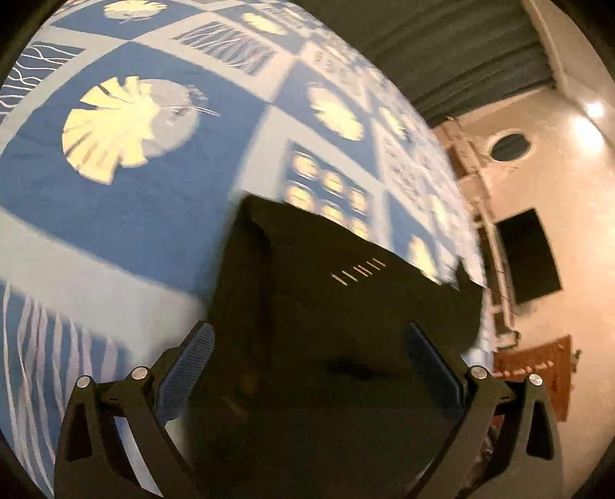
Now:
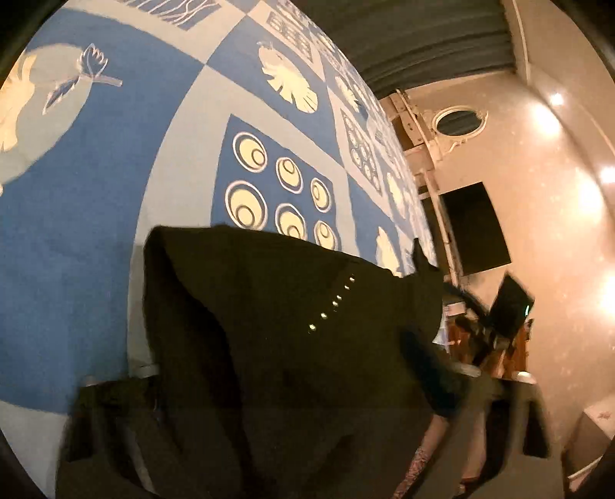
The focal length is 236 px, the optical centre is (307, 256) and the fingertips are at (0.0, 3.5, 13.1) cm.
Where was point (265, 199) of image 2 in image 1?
[315, 196]
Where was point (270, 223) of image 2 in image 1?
[317, 210]
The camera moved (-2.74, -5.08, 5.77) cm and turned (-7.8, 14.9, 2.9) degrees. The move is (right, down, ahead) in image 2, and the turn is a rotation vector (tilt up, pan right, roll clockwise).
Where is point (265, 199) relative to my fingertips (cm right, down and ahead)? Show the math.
Same point in image 1: (315, 196)
Lens distortion: small
Without the rotation = (315, 196) rotated by (7.8, -14.9, -2.9) degrees = (247, 159)
Parallax in y = 159 - 199 = -40 px
Pixels from centre = 159 - 256 = -97 px
Depth = (focal length * move down - pixels from centre * move ahead) / parallax = (236 * (-5.08) - (-97) * 5.77) / (-40) = (-1198.88 - (-559.69)) / (-40) = -639.19 / (-40) = 16.0 cm
Right of the camera ~ -3.0 cm
Down from the camera ~ -4.0 cm
From the fingertips = (right, down, depth) - fingertips = (-3.0, -4.0, 16.0) - (0.0, 3.5, 13.1) = (-3.0, -7.5, 2.9) cm
Would closing now pinch that exact spot? no
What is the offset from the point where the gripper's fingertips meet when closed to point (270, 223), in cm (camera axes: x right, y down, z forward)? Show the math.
Same point in image 1: (317, 210)
Lens distortion: small
Without the rotation = (317, 210) rotated by (7.8, -14.9, -2.9) degrees = (251, 175)
Parallax in y = 175 - 223 = -48 px
Pixels from centre = 175 - 256 = -81 px
Depth = (focal length * move down - pixels from centre * move ahead) / parallax = (236 * (-5.08) - (-81) * 5.77) / (-48) = (-1198.88 - (-467.37)) / (-48) = -731.51 / (-48) = 15.2 cm
Right of the camera = (x - centre x) * depth / focal length = (270 - 307) * 15.2 / 236 = -2.4 cm
Down from the camera = (y - centre y) * depth / focal length = (223 - 256) * 15.2 / 236 = -2.1 cm
From the fingertips = (right, down, depth) - fingertips = (-2.4, -2.1, 15.2) - (0.0, 3.5, 13.1) = (-2.4, -5.6, 2.1) cm
Would closing now pinch that exact spot? no
